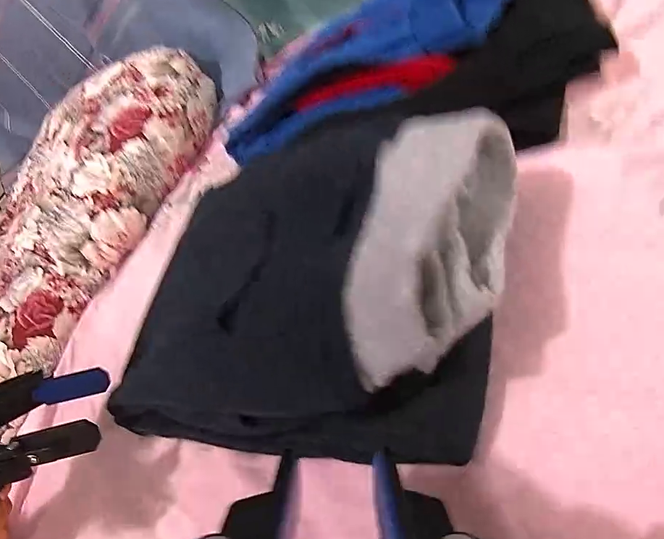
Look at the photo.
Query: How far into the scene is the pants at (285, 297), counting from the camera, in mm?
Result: Somewhere near 173 mm.
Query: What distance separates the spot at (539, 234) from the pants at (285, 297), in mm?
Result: Around 115 mm.
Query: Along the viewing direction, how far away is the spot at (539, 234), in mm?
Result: I'd estimate 185 mm.
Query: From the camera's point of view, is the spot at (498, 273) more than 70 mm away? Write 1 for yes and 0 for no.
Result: 1
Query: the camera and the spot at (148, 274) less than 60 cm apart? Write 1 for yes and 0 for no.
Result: 1
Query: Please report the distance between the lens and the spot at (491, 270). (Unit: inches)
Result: Depth: 5.2 in.
